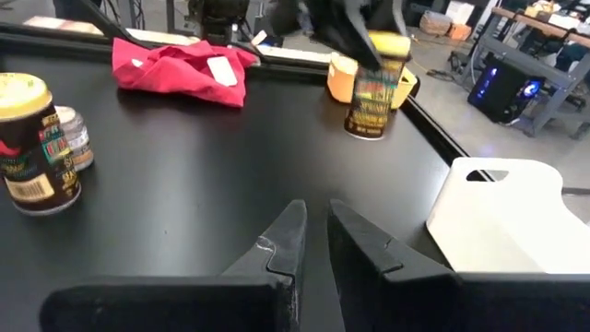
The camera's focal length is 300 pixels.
Say whether the spot at pixel <565, 148> is located less than 1 meter from the camera that shot this. Answer in JSON. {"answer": false}
how far away is the spot at pixel <178, 132> from the camera in this shot
Use metres. Answer in JSON. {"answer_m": 0.39}
Does the gap between the lens and the spot at pixel <534, 126> exceed 2 meters? Answer in JSON. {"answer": true}
